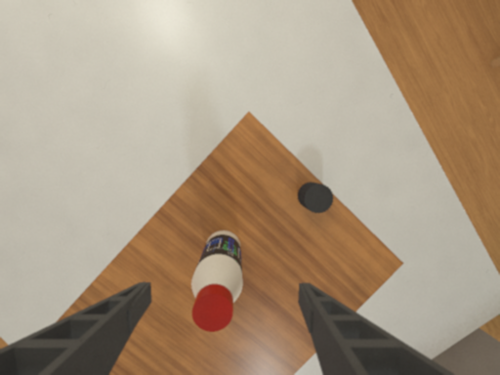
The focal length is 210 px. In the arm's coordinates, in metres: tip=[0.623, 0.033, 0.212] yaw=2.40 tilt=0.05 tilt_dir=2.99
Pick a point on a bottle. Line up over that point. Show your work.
Bottle: at (217, 281)
Spot straight below the gripper: (232, 217)
Error right in the picture ~ -0.010 m
Error up in the picture ~ -0.026 m
Picture right, in the arm's axes = (cos(yaw), sin(yaw)) = (cos(2.40), sin(2.40)) = (-0.737, 0.675)
Picture up, in the arm's axes = (-sin(yaw), cos(yaw)) = (-0.675, -0.737)
Move = error right * picture right + error up * picture up = -0.010 * (-0.737, 0.675) + (-0.026) * (-0.675, -0.737) = (0.025, 0.012) m
Target = tip + move = (0.623, 0.033) + (0.025, 0.012) = (0.648, 0.045) m
Distance to move = sqrt(0.025**2 + 0.012**2) = 0.028 m
Lined up to begin with (within 0.02 m)? 0.028 >= 0.02, so no
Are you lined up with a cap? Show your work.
Cap: at (315, 197)
Spot straight below the gripper: (232, 217)
Error right in the picture ~ 0.098 m
Error up in the picture ~ 0.031 m
Picture right, in the arm's axes = (cos(yaw), sin(yaw)) = (cos(2.40), sin(2.40)) = (-0.737, 0.675)
Picture up, in the arm's axes = (-sin(yaw), cos(yaw)) = (-0.675, -0.737)
Move = error right * picture right + error up * picture up = 0.098 * (-0.737, 0.675) + 0.031 * (-0.675, -0.737) = (-0.093, 0.043) m
Target = tip + move = (0.623, 0.033) + (-0.093, 0.043) = (0.530, 0.076) m
Distance to move = sqrt((-0.093)**2 + 0.043**2) = 0.102 m
Lined up (within 0.02 m)? 0.102 >= 0.02, so no
